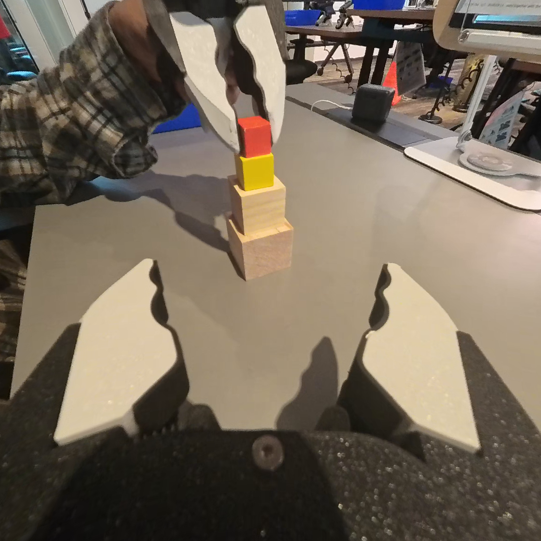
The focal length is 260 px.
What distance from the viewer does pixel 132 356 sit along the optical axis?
71 millimetres

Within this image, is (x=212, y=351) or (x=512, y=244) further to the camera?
(x=512, y=244)

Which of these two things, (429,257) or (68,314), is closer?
(68,314)

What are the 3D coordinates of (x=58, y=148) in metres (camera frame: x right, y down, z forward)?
(-0.257, -0.147, 0.313)

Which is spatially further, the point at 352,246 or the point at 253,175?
the point at 352,246

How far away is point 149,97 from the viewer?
0.265 m

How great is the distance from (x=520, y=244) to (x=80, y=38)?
0.503 metres

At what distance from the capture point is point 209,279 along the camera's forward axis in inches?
10.27

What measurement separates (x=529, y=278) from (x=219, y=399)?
31.9 centimetres

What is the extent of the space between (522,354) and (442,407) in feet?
0.712

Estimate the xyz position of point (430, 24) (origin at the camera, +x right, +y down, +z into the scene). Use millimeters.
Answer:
(961, -1478, 1585)

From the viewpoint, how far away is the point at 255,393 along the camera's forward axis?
0.184 m

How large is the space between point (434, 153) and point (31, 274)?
24.09 inches

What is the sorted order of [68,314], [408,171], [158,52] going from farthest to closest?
1. [408,171]
2. [68,314]
3. [158,52]

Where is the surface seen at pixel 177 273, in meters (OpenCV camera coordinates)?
(-0.097, 0.004, 0.267)

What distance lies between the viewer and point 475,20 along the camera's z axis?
35.2 cm

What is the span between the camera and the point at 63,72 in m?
0.265

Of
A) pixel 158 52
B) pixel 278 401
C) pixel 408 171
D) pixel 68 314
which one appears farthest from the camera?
pixel 408 171

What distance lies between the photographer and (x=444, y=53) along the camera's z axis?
3014mm

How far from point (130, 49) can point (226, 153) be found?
249 millimetres

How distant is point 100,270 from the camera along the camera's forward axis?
0.269 meters

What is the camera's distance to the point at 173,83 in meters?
0.208

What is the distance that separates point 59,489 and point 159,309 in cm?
5.8
